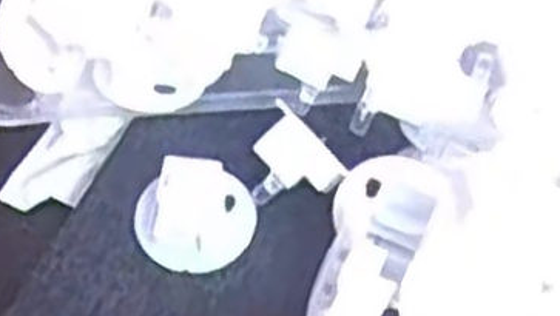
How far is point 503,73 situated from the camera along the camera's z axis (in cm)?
32.6

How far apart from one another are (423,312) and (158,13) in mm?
119

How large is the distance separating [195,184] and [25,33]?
66 mm

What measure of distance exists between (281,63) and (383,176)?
1.85 inches

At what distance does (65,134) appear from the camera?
0.33 m

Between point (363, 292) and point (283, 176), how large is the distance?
0.04 meters

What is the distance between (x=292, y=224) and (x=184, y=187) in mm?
31

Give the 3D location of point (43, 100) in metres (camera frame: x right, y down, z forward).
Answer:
(-0.070, -0.017, 0.328)

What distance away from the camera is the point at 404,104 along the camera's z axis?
319mm

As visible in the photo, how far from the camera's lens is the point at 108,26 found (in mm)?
322

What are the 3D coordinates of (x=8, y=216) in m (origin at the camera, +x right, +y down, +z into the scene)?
(-0.081, 0.017, 0.324)

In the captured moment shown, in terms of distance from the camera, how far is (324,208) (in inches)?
12.02

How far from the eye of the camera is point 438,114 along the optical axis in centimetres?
31.9

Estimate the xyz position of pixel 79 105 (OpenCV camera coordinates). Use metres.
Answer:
(-0.060, -0.016, 0.331)

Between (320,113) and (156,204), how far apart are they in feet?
0.18

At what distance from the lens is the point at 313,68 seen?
31.9 cm

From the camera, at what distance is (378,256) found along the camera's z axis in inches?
11.20

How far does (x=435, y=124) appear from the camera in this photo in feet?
1.04
